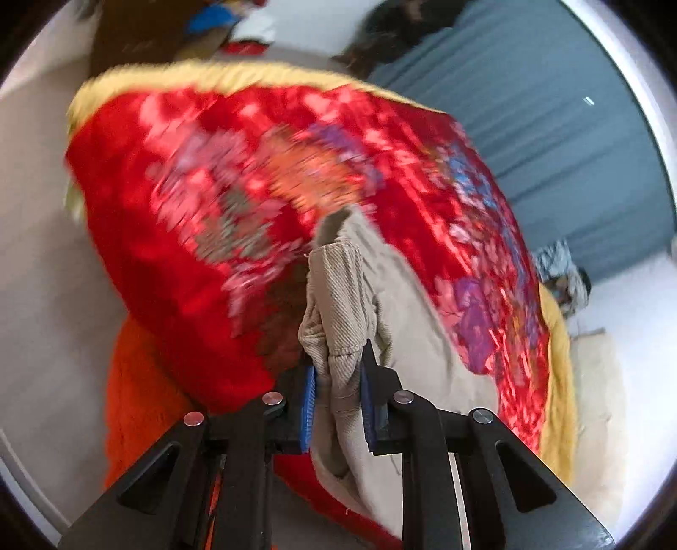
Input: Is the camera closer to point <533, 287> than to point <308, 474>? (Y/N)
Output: N
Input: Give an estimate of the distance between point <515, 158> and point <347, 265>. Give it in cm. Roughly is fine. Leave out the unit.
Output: 246
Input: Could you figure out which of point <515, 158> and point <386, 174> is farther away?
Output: point <515, 158>
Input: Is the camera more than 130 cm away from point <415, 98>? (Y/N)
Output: Y
